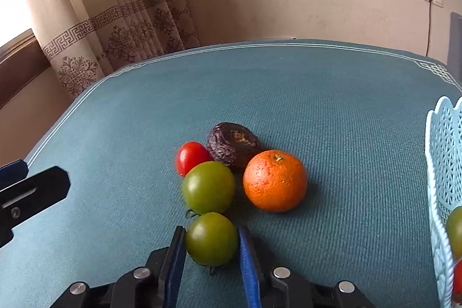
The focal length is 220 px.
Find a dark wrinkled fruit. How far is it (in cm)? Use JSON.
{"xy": [232, 143], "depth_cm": 14.9}
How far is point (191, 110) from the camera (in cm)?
23.3
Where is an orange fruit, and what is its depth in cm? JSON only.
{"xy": [275, 177], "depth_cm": 11.5}
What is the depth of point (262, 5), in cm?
91.7
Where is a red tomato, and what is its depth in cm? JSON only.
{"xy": [193, 153], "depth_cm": 15.2}
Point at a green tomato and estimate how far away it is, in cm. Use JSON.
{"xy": [212, 239], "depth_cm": 10.7}
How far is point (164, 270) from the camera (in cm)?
7.9
